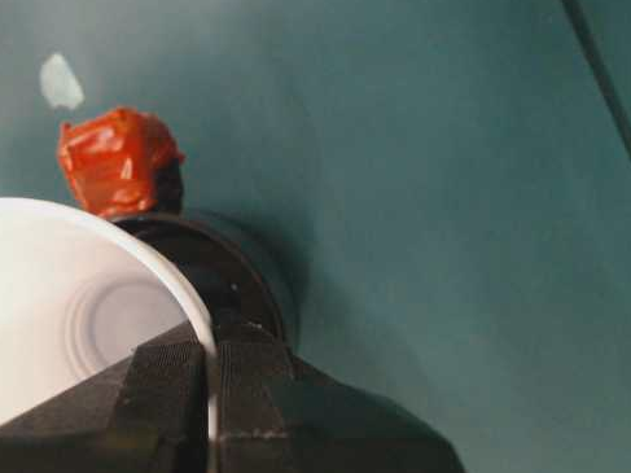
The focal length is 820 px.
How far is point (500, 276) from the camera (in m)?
0.257
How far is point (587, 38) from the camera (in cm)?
24.2
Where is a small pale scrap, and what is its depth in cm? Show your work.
Position in the image: (61, 88)
Opposite edges: (45, 61), (73, 109)
Apparent size = √((73 − 45)² + (109 − 61)²) = 56 px
Physical size ≈ 1.8 cm
Depth = focal length × physical size ÷ apparent size = 820 × 1.8 ÷ 56 = 26.4 cm
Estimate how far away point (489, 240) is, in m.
0.256
